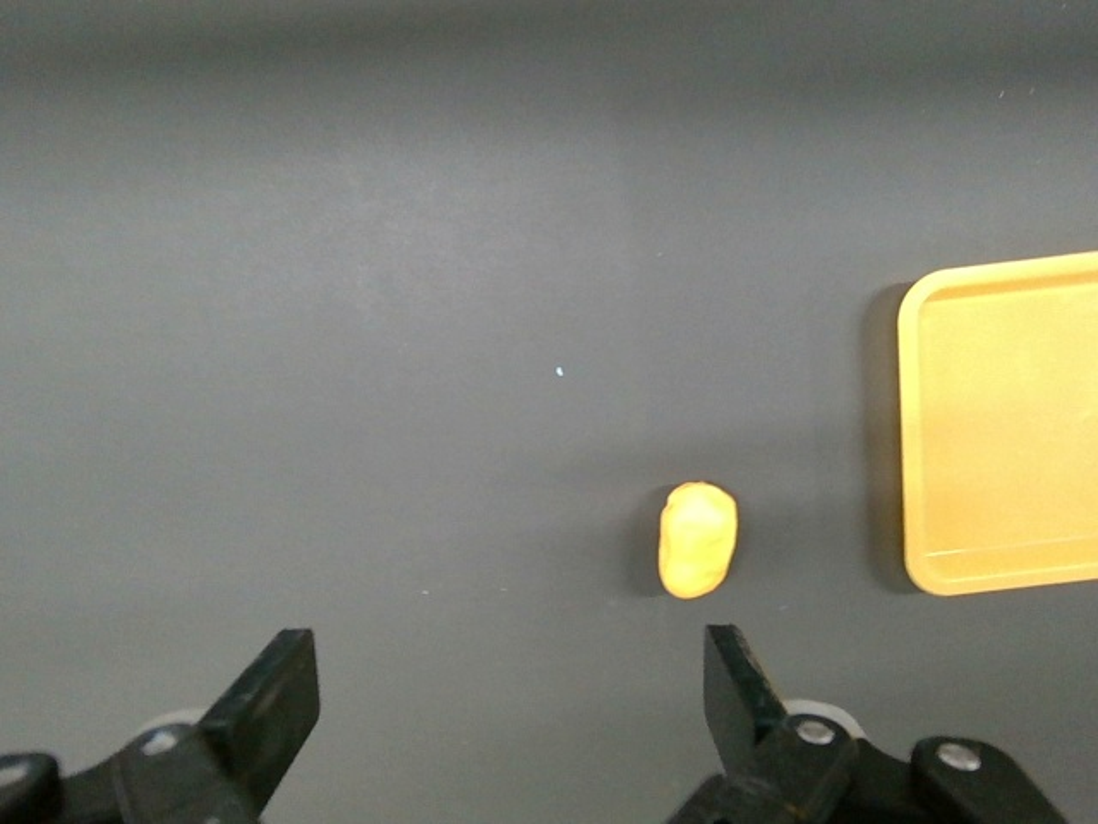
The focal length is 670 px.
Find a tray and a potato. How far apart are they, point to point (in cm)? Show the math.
Tray: pixel (1004, 431), depth ~ 54.6 cm
Potato: pixel (697, 539), depth ~ 51.0 cm
Offset in the image plane ~ 27.5 cm
Depth offset = 54.6 - 51.0 = 3.6 cm
Distance = sqrt(offset in the image plane**2 + depth offset**2) = sqrt(27.5**2 + 3.6**2) = 27.7 cm
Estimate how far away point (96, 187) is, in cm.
51.4
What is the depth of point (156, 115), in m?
0.507
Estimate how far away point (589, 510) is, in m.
0.556
